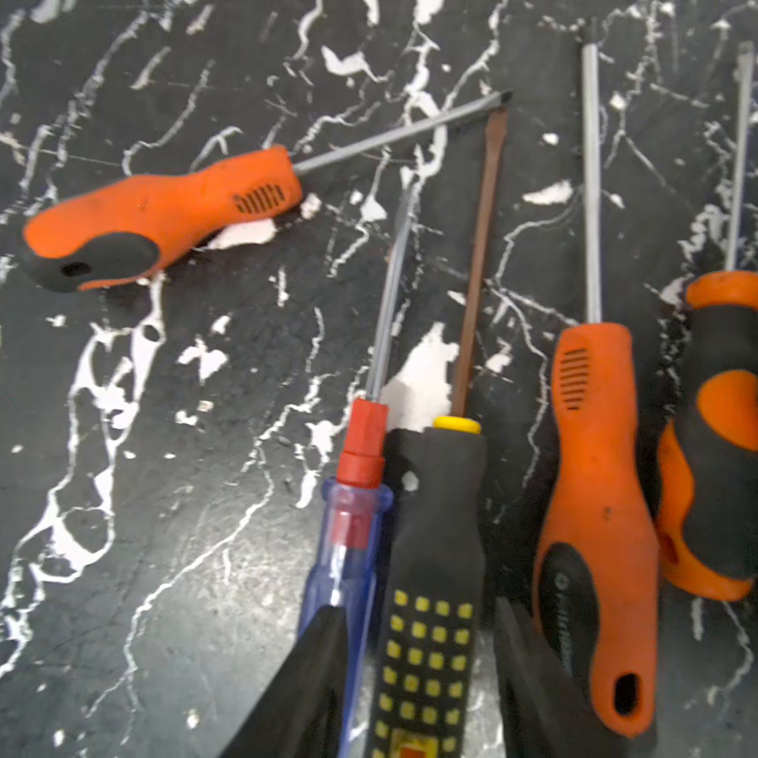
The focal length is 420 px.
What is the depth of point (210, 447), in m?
0.142
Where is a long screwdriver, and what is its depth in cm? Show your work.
Pixel: (117, 232)
Edges: (24, 267), (507, 91)
Span in the image = √((507 - 24)² + (267 - 91)²) = 514 px
Real span ≈ 16.3 cm
Depth = focal length × real span / span in the image = 420 × 16.3 / 514 = 13.3 cm
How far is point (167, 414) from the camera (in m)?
0.144
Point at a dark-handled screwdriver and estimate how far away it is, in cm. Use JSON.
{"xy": [715, 469], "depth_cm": 10.7}
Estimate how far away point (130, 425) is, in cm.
14.5
